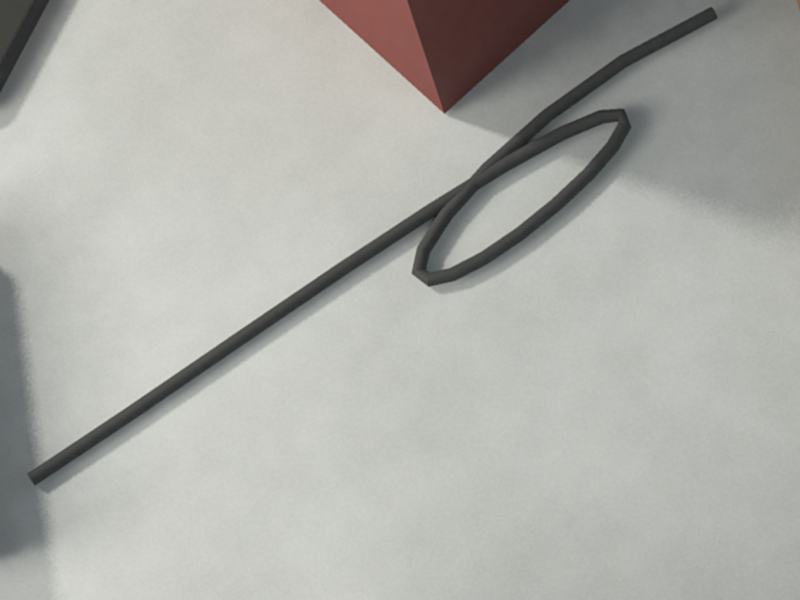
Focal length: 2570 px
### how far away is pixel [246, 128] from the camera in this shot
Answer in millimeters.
828

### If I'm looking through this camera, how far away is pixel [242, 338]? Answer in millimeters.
795

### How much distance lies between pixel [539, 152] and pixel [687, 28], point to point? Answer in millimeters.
62

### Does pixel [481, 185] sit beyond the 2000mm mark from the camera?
No.

